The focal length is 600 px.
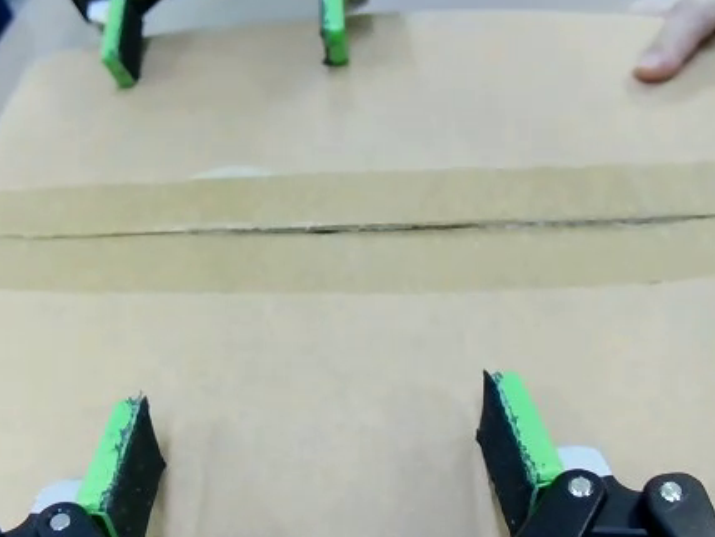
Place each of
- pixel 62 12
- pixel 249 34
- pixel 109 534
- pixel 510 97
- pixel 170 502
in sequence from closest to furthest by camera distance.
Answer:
1. pixel 109 534
2. pixel 170 502
3. pixel 510 97
4. pixel 249 34
5. pixel 62 12

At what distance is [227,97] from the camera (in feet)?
0.753

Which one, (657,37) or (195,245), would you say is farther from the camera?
(657,37)

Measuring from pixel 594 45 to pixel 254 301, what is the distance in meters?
0.182

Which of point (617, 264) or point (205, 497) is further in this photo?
point (617, 264)

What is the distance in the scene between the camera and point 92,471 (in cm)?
10.6

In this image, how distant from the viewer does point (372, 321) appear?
0.167 m

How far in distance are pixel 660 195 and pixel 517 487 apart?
0.396 ft

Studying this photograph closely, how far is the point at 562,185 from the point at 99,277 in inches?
5.81

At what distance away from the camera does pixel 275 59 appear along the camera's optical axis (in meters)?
0.242

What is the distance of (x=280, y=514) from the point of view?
12.9 cm

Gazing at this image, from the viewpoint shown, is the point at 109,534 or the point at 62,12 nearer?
the point at 109,534

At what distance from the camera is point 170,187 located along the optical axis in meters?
0.199

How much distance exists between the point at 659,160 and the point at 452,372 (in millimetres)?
109

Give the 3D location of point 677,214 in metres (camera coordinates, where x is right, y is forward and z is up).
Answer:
(0.105, 0.179, 0.017)

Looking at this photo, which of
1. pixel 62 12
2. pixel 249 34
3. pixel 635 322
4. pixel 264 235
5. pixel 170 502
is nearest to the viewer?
pixel 170 502

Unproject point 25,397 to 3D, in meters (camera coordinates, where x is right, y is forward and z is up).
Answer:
(-0.090, 0.147, -0.036)

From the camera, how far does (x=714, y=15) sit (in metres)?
0.226

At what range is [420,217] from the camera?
0.189m

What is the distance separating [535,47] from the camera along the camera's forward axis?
0.778 ft

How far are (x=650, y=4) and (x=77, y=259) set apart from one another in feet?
0.909

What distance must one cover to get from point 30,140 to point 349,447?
176 mm

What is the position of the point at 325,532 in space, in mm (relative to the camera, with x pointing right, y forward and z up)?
(-6, 126, -58)
